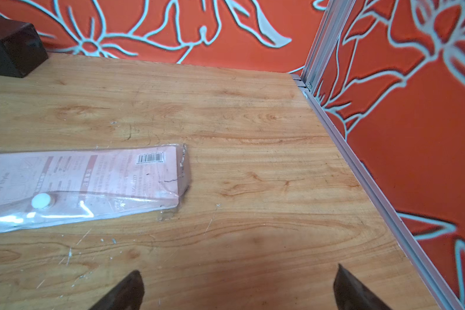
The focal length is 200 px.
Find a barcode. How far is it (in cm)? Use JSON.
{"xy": [146, 158], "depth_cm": 22.0}
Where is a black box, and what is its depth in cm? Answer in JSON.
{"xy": [11, 39], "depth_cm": 26.4}
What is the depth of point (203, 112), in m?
0.302
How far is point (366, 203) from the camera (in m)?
0.243
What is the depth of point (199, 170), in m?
0.230
